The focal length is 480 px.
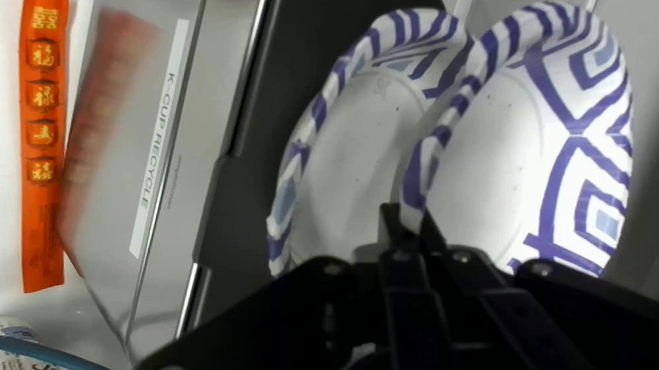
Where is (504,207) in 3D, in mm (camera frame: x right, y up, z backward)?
(74, -10, -207)

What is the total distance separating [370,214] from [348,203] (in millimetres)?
17

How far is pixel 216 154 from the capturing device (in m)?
0.19

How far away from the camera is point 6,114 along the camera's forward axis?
32.1 centimetres

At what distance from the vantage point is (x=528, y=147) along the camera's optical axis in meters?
0.20

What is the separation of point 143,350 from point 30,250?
188 mm

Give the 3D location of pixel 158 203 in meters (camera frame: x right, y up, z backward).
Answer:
(-0.082, -0.009, -0.229)

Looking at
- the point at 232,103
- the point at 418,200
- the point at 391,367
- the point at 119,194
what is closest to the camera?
the point at 391,367

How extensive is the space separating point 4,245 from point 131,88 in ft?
0.59

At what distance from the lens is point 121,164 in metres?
0.27

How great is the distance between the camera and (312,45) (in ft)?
0.64

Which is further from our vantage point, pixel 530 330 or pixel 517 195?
pixel 517 195

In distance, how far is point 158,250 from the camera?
0.739 feet

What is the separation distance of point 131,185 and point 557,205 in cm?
20.8

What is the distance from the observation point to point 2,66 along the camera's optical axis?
310mm

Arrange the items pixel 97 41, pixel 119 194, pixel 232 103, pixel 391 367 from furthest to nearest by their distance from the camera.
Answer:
1. pixel 97 41
2. pixel 119 194
3. pixel 232 103
4. pixel 391 367

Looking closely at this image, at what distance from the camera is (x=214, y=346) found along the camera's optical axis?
9.2cm

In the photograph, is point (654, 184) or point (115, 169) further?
point (654, 184)

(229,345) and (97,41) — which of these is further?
(97,41)

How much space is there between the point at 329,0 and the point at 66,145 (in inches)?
10.14

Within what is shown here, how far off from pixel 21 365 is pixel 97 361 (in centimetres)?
12.2

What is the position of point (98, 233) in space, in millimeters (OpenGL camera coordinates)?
(-140, -29, -288)

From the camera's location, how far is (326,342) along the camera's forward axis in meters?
0.12
